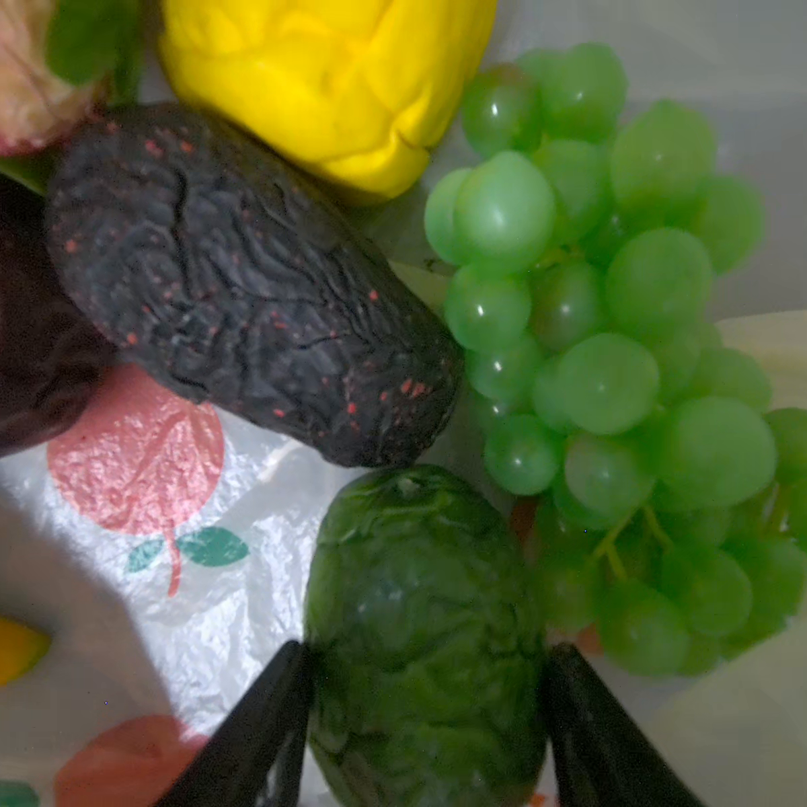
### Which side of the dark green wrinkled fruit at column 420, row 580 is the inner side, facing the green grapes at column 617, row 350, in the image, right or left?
Right

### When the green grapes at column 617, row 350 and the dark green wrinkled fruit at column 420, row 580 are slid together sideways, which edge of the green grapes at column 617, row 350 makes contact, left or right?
Left

